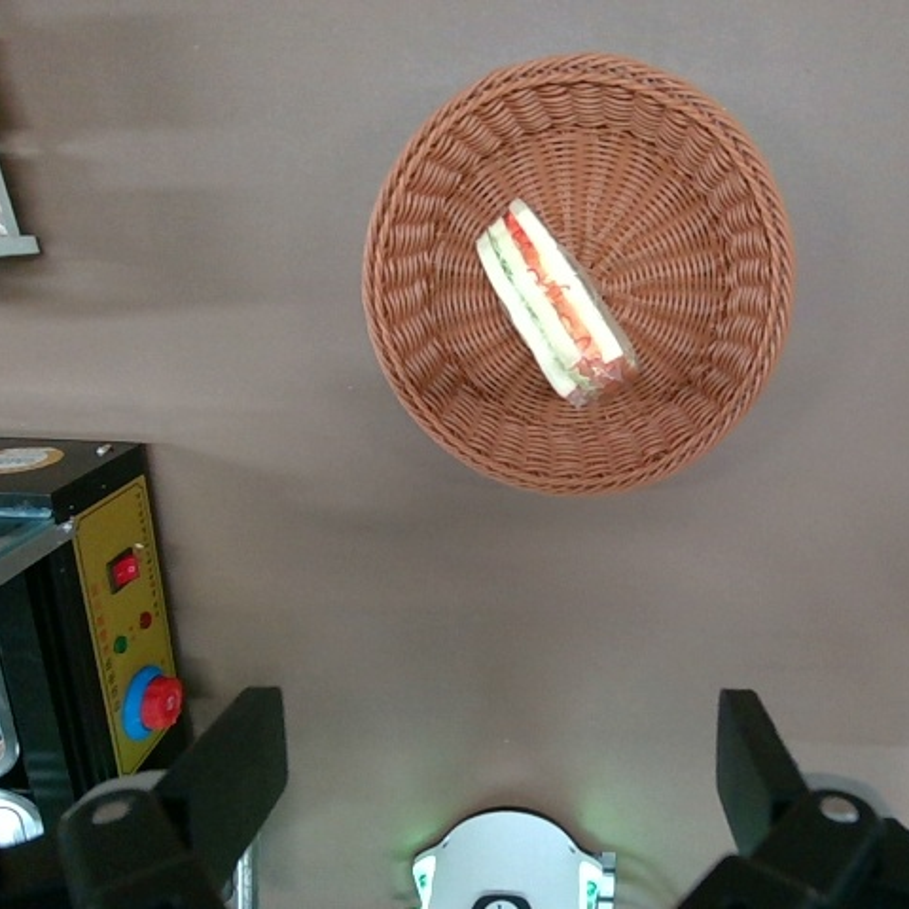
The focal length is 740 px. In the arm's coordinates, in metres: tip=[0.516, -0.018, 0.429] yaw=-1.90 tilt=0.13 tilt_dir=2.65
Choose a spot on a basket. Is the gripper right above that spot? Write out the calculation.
Basket: pixel (718, 358)
Where the gripper would land: (554, 370)
Offset right in the picture ~ 0.122 m
Offset up in the picture ~ 0.012 m
Picture right, in the arm's axes = (cos(yaw), sin(yaw)) = (cos(-1.90), sin(-1.90)) = (-0.323, -0.946)
Picture up, in the arm's axes = (-sin(yaw), cos(yaw)) = (0.946, -0.323)
Move = offset right * picture right + offset up * picture up = 0.122 * (-0.323, -0.946) + 0.012 * (0.946, -0.323) = (-0.028, -0.119) m
New position = tip + move = (0.516, -0.018) + (-0.028, -0.119) = (0.488, -0.137) m
Distance to move = sqrt((-0.028)**2 + (-0.119)**2) = 0.122 m
Lined up (within 0.02 m)? 0.122 >= 0.02, so no
